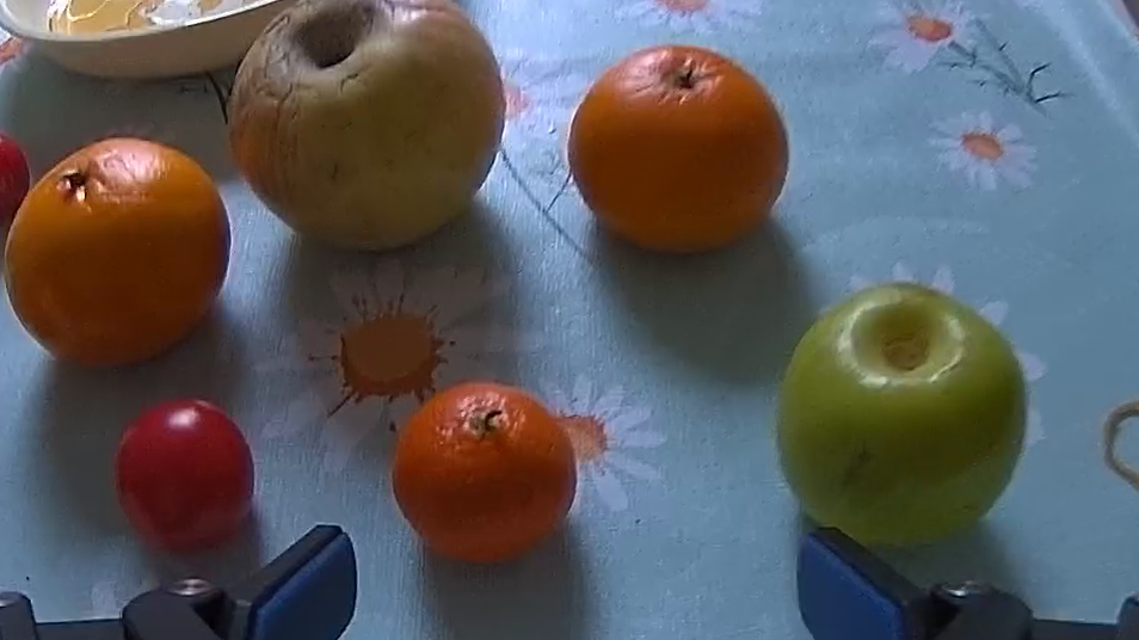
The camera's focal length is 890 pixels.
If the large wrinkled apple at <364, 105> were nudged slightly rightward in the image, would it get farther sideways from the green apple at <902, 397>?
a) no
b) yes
a)
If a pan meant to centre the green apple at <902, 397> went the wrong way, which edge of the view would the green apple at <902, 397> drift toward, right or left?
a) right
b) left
a)
